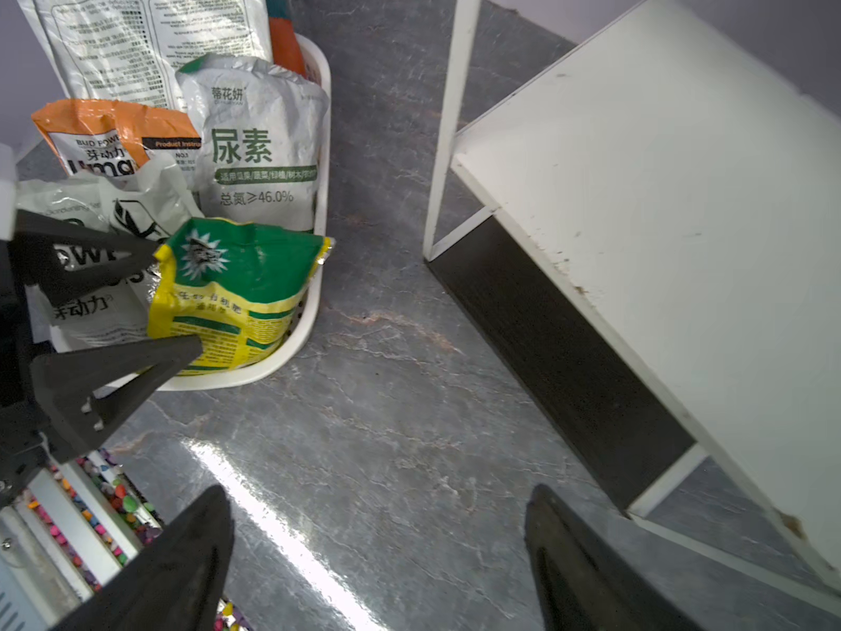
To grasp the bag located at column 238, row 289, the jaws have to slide left.
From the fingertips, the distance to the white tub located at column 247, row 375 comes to 8.3 inches.
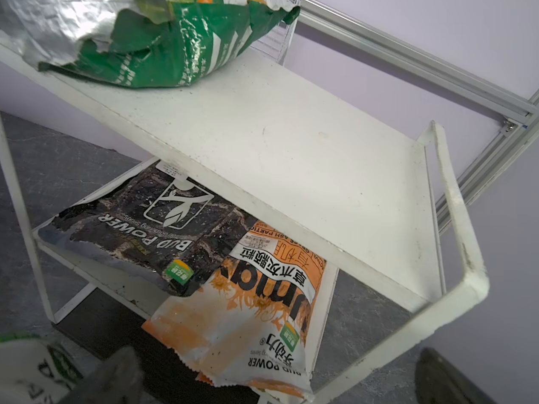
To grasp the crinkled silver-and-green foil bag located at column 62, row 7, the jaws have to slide left.
